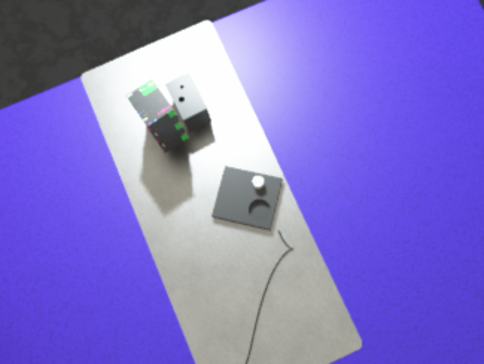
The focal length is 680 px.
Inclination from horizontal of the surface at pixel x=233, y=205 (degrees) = 0 degrees
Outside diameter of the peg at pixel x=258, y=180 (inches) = 0.7 inches
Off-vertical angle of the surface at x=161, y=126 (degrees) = 1 degree
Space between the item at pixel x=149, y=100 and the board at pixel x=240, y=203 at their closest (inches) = 3.3 inches
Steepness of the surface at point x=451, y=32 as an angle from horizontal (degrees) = 0 degrees
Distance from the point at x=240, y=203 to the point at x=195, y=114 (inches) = 6.6 inches
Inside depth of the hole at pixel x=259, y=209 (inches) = 0.5 inches
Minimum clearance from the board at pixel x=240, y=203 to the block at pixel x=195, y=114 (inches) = 3.4 inches
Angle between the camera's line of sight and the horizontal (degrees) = 77 degrees
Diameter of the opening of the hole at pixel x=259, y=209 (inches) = 1.5 inches
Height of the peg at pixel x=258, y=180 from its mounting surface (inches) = 0.8 inches
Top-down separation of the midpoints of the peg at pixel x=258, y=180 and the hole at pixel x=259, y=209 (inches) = 1.8 inches
